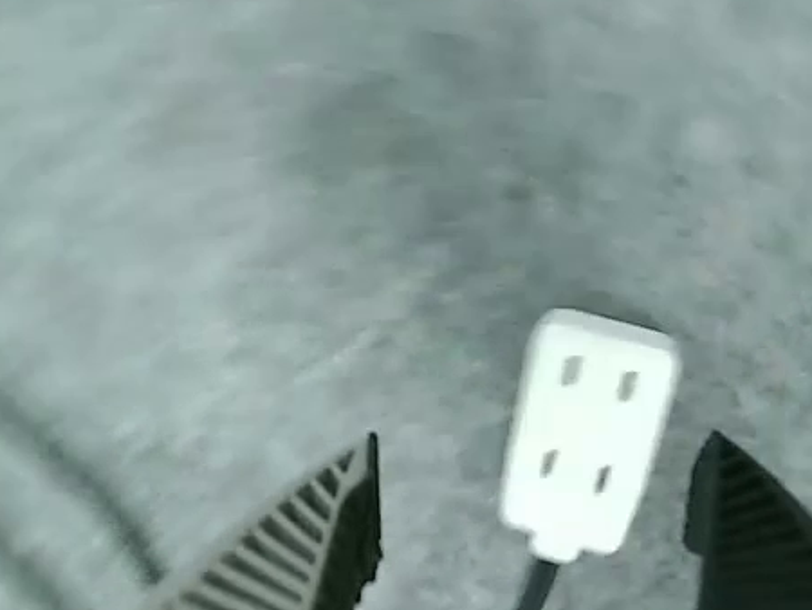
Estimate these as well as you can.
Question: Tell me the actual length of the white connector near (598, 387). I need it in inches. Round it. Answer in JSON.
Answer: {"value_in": 2}

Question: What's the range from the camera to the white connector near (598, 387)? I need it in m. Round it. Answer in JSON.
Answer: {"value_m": 0.16}

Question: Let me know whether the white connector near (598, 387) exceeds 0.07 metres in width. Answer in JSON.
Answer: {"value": false}

